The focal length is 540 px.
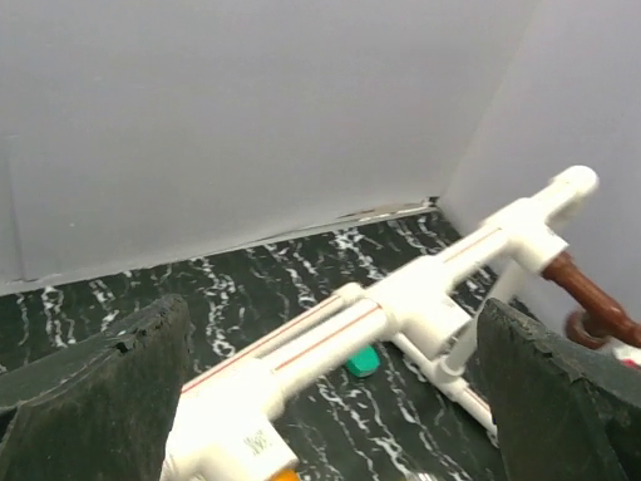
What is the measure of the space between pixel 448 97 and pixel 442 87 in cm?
3.1

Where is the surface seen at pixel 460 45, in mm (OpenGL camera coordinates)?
(228, 314, -867)

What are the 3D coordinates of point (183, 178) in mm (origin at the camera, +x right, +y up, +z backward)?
(-191, 86, -767)

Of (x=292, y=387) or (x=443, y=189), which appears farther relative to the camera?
(x=443, y=189)

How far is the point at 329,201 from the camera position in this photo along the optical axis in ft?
3.174

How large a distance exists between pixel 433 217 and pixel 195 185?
19.94 inches

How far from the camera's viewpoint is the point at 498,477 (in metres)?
0.690

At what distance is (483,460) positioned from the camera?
70.4 cm

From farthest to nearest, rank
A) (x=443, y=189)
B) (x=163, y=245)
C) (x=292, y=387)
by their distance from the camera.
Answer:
(x=443, y=189)
(x=163, y=245)
(x=292, y=387)

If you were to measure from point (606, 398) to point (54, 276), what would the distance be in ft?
2.606

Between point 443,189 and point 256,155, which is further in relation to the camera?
point 443,189

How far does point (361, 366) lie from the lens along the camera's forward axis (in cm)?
75.0

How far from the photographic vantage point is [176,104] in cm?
68.5

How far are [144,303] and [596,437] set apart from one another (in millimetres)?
747

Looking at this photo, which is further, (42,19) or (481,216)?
(481,216)

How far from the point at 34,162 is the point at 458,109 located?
2.263 feet

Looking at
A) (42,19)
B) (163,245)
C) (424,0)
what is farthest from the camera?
(163,245)

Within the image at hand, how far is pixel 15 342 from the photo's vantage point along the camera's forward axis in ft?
2.224

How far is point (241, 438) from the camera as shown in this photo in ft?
0.786

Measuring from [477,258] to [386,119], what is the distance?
1.822 feet

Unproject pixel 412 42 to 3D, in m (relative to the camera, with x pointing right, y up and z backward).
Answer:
(0.139, 0.299, -0.812)

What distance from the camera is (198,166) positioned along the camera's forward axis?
2.512ft

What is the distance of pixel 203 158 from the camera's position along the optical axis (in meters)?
0.764
